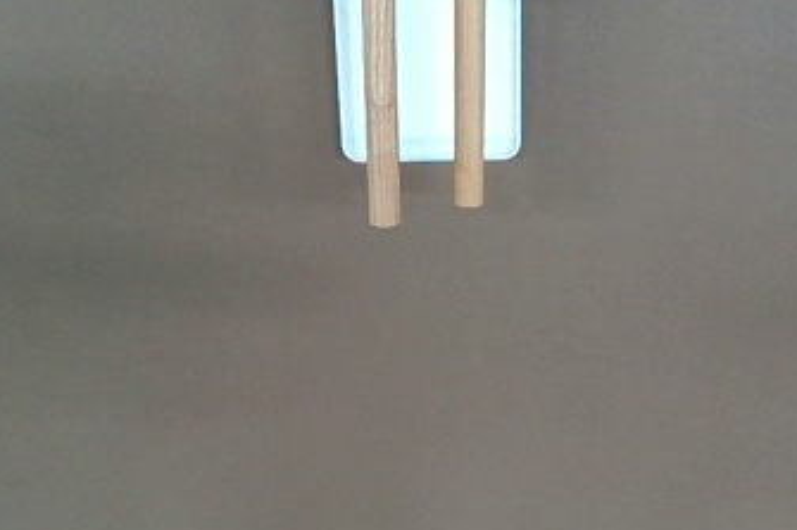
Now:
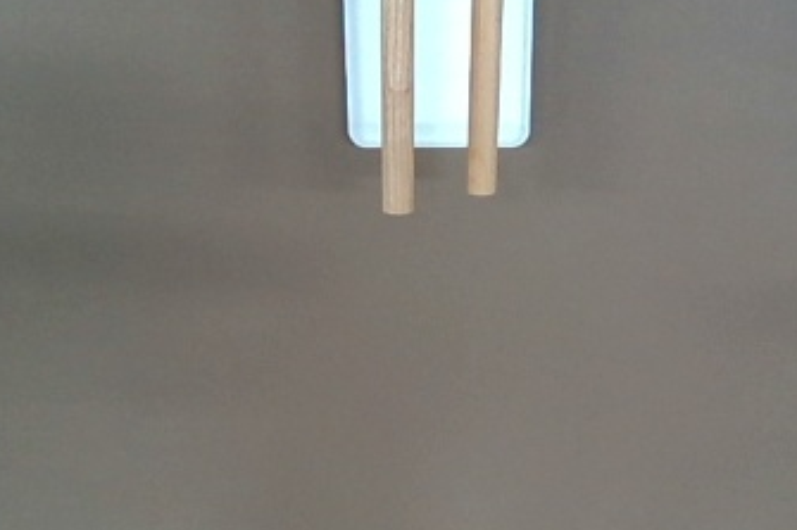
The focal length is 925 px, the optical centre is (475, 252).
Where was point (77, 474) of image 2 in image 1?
[82, 488]
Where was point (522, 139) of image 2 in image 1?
[513, 150]
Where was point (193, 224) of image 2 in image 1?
[192, 240]
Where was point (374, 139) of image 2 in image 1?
[362, 153]
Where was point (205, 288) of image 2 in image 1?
[205, 303]
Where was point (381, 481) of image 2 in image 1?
[382, 492]
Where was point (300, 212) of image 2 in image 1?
[297, 227]
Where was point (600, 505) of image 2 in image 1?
[601, 514]
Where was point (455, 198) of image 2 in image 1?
[444, 210]
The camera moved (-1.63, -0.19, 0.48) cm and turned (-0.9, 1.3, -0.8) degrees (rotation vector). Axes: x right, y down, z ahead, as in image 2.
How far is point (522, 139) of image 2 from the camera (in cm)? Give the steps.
In image 1: (513, 150)
Lens distortion: small
Corrected for the turn = (513, 150) rotated by (0.9, -1.3, 0.8) degrees = (494, 136)
Parallax in x = 494 − 522 = -28 px
Pixels from centre = 494 − 475 = 19 px
Depth = (focal length × move right − pixels from centre × move ahead) ÷ parallax = (925 × (-1.63) − 19 × 0.48) ÷ (-28) = (-1507.75 − 9.12) ÷ (-28) = -1516.87 ÷ (-28) = 54.2 cm
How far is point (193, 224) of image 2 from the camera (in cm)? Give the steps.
In image 1: (192, 240)
Lens distortion: small
Corrected for the turn = (192, 240) rotated by (0.9, -1.3, 0.8) degrees = (169, 221)
Parallax in x = 169 − 193 = -24 px
Pixels from centre = 169 − 475 = -306 px
Depth = (focal length × move right − pixels from centre × move ahead) ÷ parallax = (925 × (-1.63) − (-306) × 0.48) ÷ (-24) = (-1507.75 − (-146.88)) ÷ (-24) = -1360.87 ÷ (-24) = 56.7 cm
